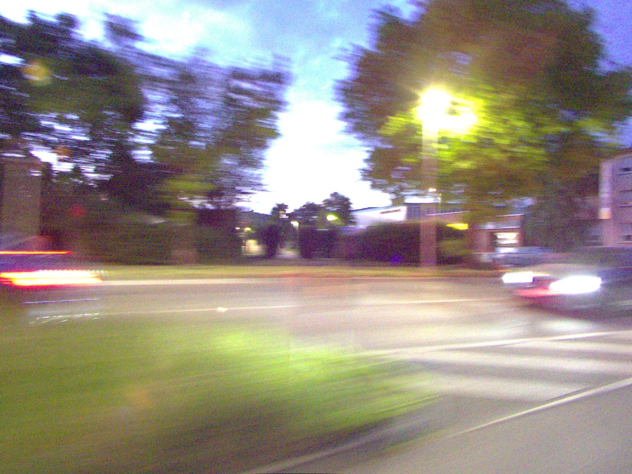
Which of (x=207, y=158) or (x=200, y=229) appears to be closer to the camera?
(x=207, y=158)

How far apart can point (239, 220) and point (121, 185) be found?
5.68m

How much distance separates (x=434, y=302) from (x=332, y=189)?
53995 millimetres

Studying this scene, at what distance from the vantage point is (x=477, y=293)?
1060cm

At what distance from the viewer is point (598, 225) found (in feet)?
131

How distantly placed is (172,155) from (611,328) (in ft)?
37.6

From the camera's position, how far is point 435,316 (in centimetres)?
718

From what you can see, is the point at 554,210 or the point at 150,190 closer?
the point at 150,190

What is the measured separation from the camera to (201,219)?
1935 cm

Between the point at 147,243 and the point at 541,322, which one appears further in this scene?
the point at 147,243

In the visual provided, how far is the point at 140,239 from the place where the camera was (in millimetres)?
15658

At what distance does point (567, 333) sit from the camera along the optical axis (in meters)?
6.24

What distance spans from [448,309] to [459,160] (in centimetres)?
838

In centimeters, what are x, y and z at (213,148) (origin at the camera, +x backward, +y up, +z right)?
(-1258, 277, -337)

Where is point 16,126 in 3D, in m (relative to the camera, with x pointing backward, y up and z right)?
(-15.53, 4.40, -12.34)

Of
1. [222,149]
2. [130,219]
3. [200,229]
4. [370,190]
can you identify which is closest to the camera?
[222,149]

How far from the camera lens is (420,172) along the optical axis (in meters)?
16.7

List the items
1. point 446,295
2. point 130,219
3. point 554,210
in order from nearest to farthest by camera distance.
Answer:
1. point 446,295
2. point 130,219
3. point 554,210

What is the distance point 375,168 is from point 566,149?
7221 mm

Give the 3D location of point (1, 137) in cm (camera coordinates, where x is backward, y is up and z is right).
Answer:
(-1540, 391, -1288)

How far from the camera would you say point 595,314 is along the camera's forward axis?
8142mm

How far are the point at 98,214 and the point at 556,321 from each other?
15.9 m

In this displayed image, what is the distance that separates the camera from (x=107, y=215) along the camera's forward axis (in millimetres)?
15935
